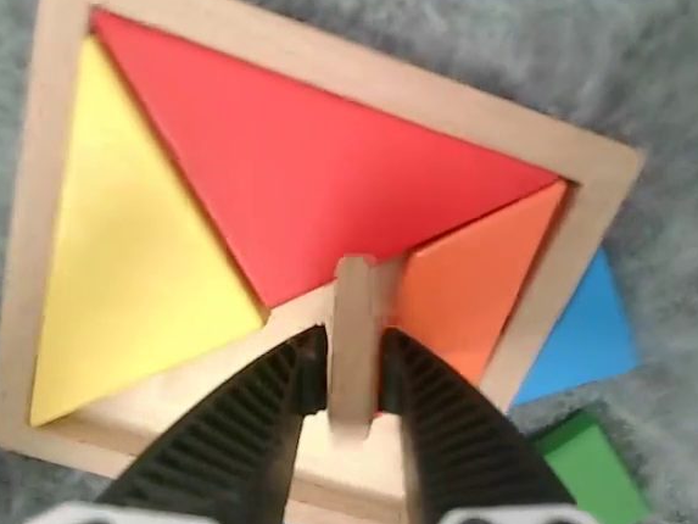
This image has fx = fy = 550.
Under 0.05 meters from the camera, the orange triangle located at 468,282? No.
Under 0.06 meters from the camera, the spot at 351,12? No.
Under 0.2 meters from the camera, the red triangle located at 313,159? Yes.
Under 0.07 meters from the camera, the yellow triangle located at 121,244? No.
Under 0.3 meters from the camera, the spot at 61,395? Yes.
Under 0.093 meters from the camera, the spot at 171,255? No.
